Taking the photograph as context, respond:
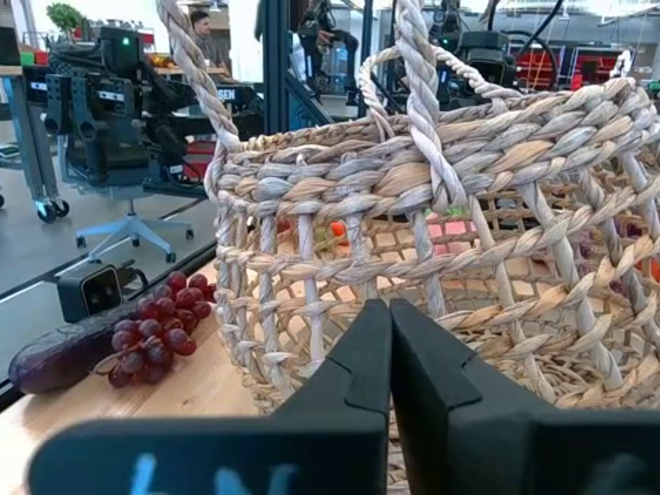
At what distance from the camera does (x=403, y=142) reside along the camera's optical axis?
174 millimetres

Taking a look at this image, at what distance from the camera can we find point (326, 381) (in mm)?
66

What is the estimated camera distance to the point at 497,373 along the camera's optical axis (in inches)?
2.64

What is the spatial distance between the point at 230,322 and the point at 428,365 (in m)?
0.172

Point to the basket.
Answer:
[462,235]

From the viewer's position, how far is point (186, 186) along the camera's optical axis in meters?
0.987

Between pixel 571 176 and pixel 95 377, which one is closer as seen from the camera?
pixel 571 176

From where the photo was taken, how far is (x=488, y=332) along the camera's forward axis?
159 mm

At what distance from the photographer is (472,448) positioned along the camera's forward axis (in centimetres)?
5.7

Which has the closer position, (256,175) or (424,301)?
(424,301)

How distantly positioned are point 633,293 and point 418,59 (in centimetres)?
12.5

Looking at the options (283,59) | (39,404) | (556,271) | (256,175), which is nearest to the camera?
(556,271)

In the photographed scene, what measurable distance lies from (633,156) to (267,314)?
0.172 meters

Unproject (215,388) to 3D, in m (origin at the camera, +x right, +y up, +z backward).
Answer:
(-0.096, -0.118, -0.378)

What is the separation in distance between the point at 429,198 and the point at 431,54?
0.054 meters

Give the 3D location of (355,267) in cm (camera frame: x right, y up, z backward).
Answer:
(1.0, -0.8, -17.1)

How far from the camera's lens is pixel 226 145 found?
23.9 centimetres

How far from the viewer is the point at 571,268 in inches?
6.35
